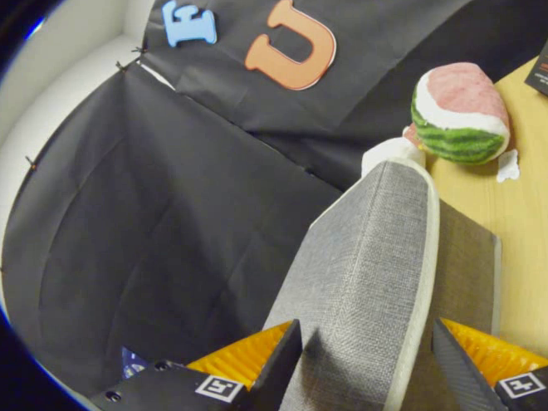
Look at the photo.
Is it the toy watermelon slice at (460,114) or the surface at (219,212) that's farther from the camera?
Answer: surface at (219,212)
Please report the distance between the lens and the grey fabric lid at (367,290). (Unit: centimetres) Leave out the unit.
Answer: 13.0
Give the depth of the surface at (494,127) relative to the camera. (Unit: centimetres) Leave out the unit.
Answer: 22.3
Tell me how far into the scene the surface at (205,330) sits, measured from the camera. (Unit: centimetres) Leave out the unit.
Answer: 96.5
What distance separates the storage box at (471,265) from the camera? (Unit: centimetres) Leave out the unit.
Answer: 17.3
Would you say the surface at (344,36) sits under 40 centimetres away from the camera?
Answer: no
